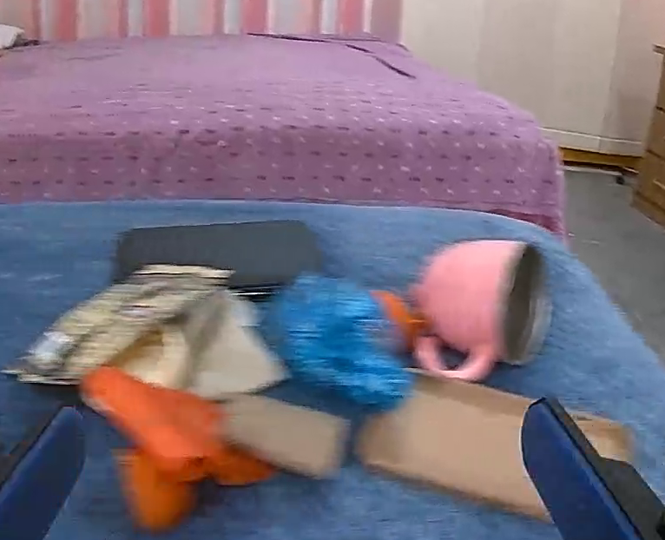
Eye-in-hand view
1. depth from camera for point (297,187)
Approximately 3.4ft.
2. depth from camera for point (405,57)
Approximately 5.9ft.
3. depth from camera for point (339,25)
Approximately 9.0ft.
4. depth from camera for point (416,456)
Approximately 0.9ft.
